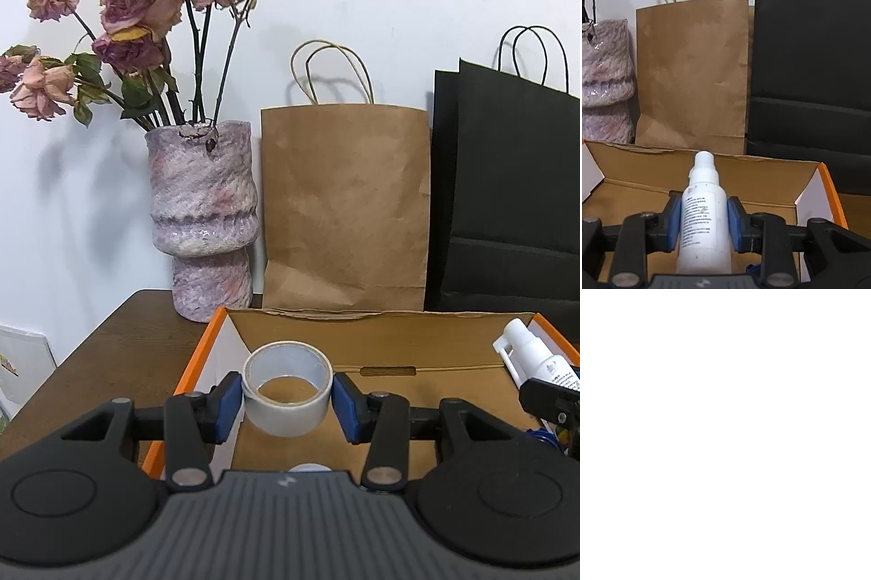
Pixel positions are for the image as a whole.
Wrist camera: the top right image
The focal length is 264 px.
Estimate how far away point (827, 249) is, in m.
0.067
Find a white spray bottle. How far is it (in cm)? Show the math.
Pixel: (703, 214)
Endpoints: (681, 212), (727, 212)
Apparent size = 727 - 681 = 46 px
True size ≈ 2.1 cm
Depth = focal length × true size / apparent size = 264 × 2.1 / 46 = 12.1 cm
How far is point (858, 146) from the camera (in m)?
0.323
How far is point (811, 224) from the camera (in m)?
0.086
